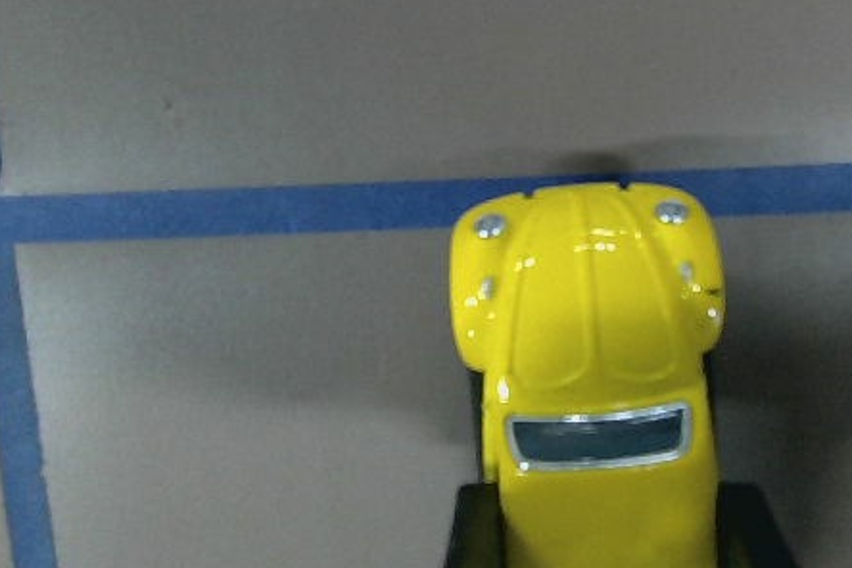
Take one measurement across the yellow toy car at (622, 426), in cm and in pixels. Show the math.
Actual size: about 4.0 cm
Opposite edges: (480, 432), (712, 423)
Size in pixels = sqrt((712 - 480)^2 + (432 - 423)^2) = 232 px
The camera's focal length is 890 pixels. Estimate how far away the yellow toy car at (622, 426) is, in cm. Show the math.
Depth = focal length * actual size / size in pixels = 890 * 4.0 / 232 = 15.3 cm
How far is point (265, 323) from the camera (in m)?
0.191
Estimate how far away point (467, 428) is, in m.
0.194
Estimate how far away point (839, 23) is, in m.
0.179
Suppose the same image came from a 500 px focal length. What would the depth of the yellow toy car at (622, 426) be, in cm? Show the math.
Depth = focal length * actual size / size in pixels = 500 * 4.0 / 232 = 8.6 cm
